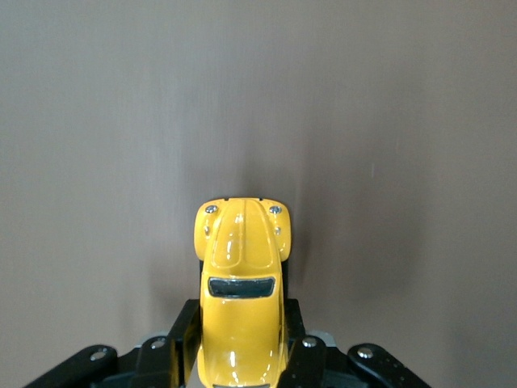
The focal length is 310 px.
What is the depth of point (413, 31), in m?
0.160
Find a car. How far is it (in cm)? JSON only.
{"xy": [241, 234], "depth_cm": 14.3}
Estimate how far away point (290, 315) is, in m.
0.141
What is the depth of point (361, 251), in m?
0.167
